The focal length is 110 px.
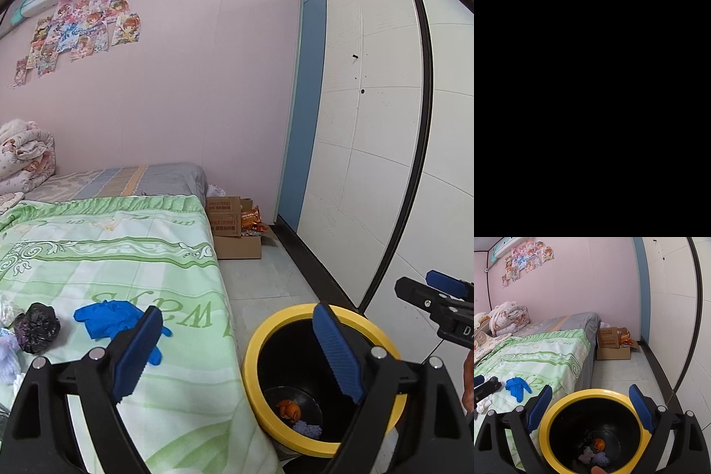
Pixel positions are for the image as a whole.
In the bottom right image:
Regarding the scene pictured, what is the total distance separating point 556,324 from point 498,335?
42.45 inches

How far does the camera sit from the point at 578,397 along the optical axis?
0.318m

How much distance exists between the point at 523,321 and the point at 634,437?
1990 millimetres

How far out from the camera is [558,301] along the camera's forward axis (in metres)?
1.512

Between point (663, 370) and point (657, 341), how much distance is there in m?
0.304

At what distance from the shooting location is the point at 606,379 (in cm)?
113.9

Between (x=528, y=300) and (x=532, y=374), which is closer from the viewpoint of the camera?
(x=532, y=374)

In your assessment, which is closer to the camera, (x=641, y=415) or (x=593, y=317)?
(x=641, y=415)

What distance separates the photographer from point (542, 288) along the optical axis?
140.8 centimetres

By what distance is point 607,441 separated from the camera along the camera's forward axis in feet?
1.224

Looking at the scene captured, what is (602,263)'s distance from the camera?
3.723 ft

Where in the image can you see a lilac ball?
(601, 458)

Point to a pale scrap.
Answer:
(585,456)

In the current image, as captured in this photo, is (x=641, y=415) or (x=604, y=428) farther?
(x=604, y=428)

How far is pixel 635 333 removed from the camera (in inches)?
63.56

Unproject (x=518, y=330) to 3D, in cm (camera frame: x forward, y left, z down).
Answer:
(141.7, 112.9, -38.2)

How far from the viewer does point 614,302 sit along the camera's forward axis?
1427 millimetres

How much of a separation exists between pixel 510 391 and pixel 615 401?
0.381 m

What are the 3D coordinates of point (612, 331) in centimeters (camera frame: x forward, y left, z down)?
(134.3, -24.3, -29.2)
